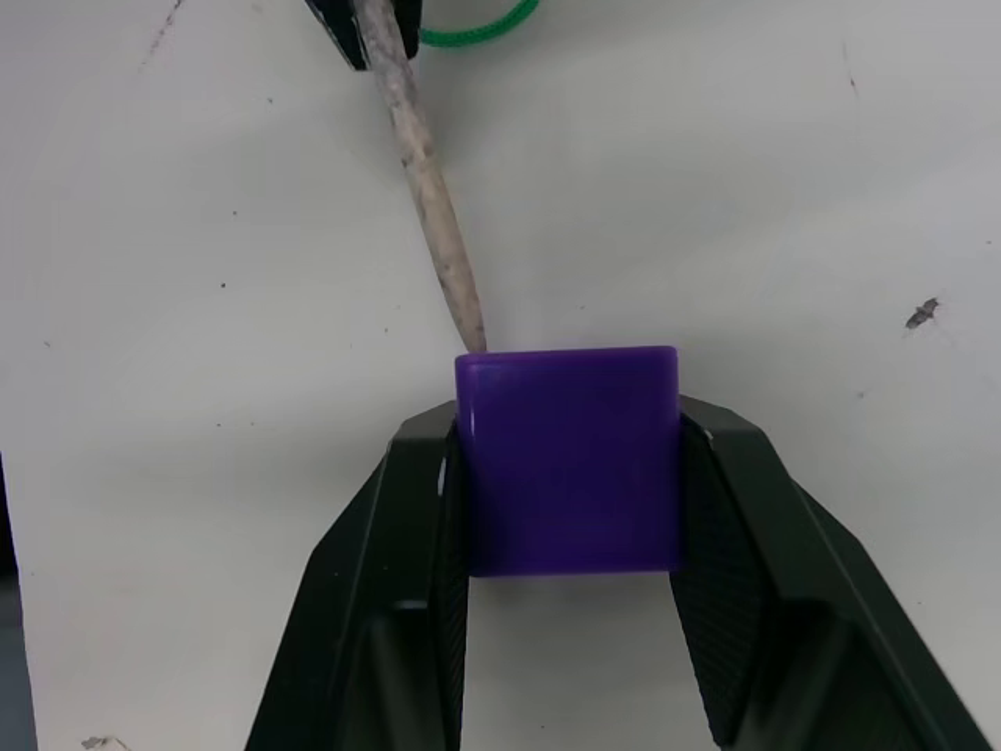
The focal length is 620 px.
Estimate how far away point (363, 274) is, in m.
0.110
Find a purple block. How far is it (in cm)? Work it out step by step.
Location: (568, 434)
Edges: (566, 350), (573, 572)
Size in the image = sqrt((573 - 566)**2 + (572 - 350)**2) = 222 px
Real size ~ 2.9 cm
Distance from the camera = focal length * real size / size in the image = 620 * 2.9 / 222 = 8.1 cm
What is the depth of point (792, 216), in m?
0.113
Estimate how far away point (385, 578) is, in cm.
6.1
